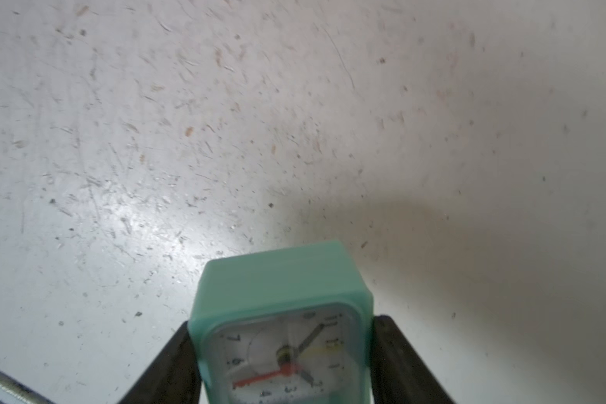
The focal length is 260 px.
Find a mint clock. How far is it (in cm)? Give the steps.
Location: (281, 316)
Opposite edges: (196, 354), (371, 326)
Size in pixels = sqrt((371 - 196)^2 + (354 - 326)^2) = 177 px
Physical size: about 5.4 cm
Depth = focal length * physical size / size in pixels = 260 * 5.4 / 177 = 7.9 cm
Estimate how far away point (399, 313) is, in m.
0.177
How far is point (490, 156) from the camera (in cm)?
17.7
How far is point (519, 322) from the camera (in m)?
0.181
